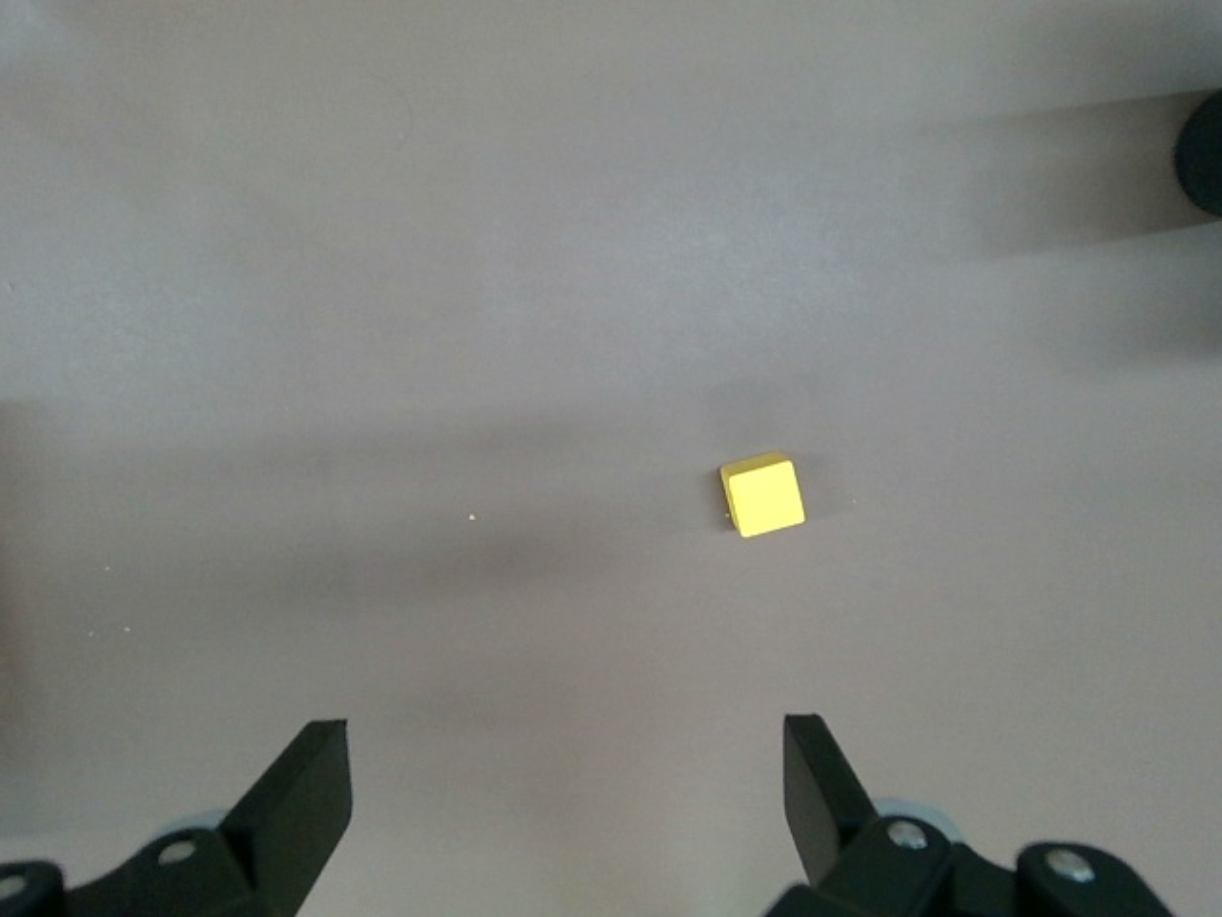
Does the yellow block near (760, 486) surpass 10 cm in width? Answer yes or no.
no
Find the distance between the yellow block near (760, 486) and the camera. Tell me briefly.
It's roughly 55.2 cm from the lens.
